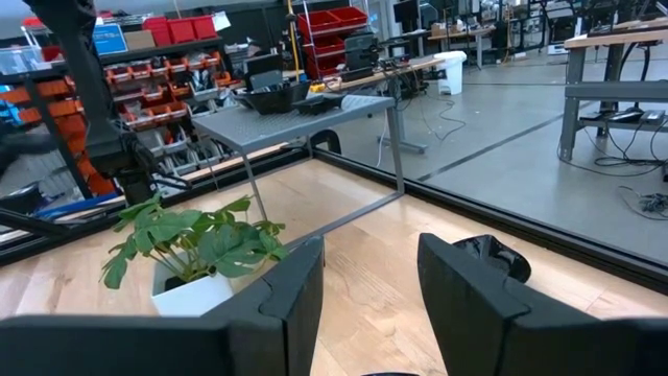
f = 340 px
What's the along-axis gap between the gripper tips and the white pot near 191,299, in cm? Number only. 17.1
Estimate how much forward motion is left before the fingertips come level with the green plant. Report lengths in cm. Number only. 16.9
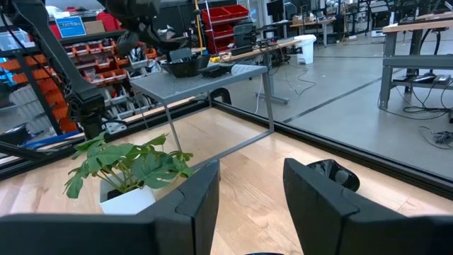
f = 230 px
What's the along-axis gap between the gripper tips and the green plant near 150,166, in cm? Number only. 16.7
